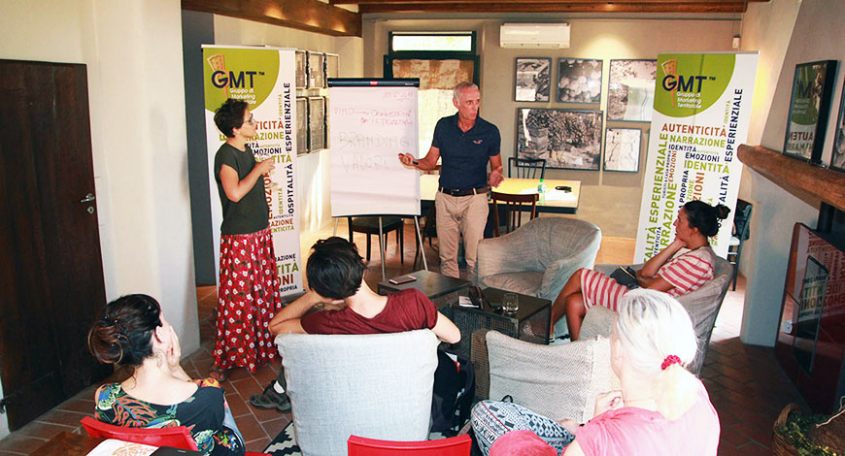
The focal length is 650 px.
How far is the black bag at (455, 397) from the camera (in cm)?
305.7
